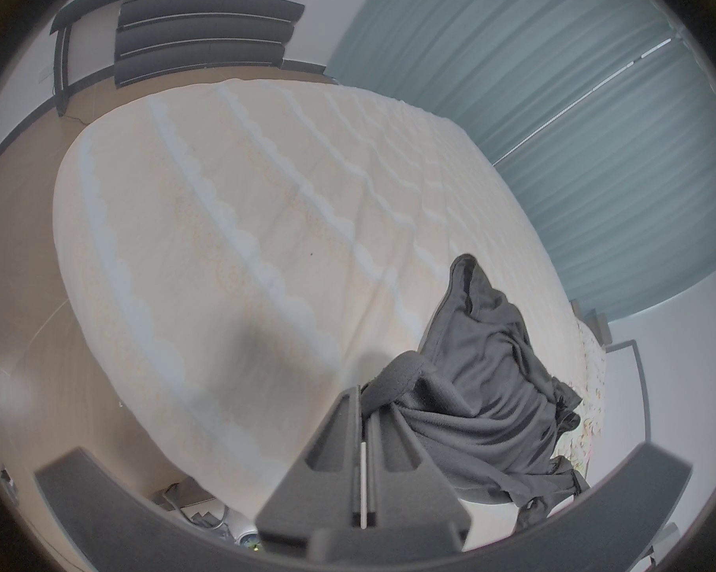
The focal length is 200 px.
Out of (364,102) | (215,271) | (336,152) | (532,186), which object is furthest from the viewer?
(532,186)

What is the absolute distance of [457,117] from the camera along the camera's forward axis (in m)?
1.09

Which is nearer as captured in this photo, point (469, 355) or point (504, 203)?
point (469, 355)

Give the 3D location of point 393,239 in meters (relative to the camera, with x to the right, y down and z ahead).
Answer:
(0.035, -0.046, 0.198)

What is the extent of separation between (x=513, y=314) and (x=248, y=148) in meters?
0.35

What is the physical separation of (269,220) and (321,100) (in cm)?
24.6

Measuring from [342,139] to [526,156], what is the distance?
4.961 feet

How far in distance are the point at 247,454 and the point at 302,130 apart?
29.2cm

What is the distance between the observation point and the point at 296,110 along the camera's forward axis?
0.658 ft

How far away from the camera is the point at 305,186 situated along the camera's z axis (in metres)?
0.17

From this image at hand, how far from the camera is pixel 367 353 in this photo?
14.0 centimetres

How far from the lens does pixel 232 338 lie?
10.1cm

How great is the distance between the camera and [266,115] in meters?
0.17

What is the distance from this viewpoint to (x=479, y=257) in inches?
11.53

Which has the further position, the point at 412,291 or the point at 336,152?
the point at 336,152

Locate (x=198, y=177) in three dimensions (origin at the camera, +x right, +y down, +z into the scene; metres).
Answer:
(-0.118, -0.080, 0.116)

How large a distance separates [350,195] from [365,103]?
293mm

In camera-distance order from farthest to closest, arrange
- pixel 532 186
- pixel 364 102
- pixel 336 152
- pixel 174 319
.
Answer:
pixel 532 186 → pixel 364 102 → pixel 336 152 → pixel 174 319

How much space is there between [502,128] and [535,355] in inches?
59.62

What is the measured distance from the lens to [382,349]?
14.7 centimetres

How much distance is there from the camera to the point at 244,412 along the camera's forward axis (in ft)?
0.29

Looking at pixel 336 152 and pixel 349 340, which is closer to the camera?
pixel 349 340

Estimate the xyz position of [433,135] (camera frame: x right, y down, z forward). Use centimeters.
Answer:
(20.3, -40.8, 45.8)
